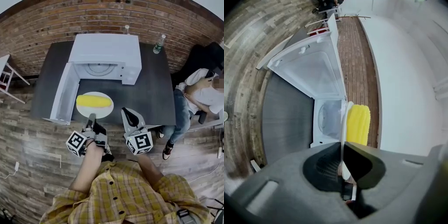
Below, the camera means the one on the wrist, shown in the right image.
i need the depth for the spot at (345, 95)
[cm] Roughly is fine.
39cm.
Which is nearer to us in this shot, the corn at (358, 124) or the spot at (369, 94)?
The corn at (358, 124).
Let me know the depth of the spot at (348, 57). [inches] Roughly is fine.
38in.
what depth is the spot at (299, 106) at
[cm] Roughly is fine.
36cm.
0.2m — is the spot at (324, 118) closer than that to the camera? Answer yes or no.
No.
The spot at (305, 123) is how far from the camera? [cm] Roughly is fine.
41cm.
